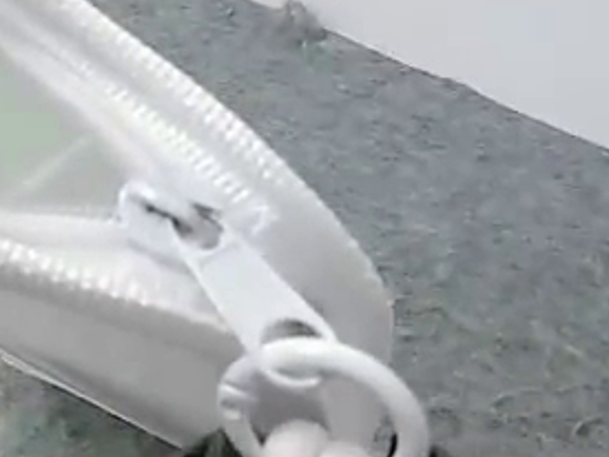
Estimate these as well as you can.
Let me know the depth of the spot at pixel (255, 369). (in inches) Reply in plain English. In this image, the depth of the spot at pixel (255, 369) is roughly 4.3 inches.
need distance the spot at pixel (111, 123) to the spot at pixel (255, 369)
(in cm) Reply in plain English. distance from the spot at pixel (111, 123) to the spot at pixel (255, 369) is roughly 3.5 centimetres
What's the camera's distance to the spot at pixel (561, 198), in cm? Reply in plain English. The z-distance from the camera to the spot at pixel (561, 198) is 40.4 centimetres.
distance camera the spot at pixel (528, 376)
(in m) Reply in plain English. The spot at pixel (528, 376) sits 0.325 metres from the camera.
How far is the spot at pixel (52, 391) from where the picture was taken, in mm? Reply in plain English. The spot at pixel (52, 391) sits 308 millimetres from the camera.
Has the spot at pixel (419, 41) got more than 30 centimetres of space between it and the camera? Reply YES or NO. YES
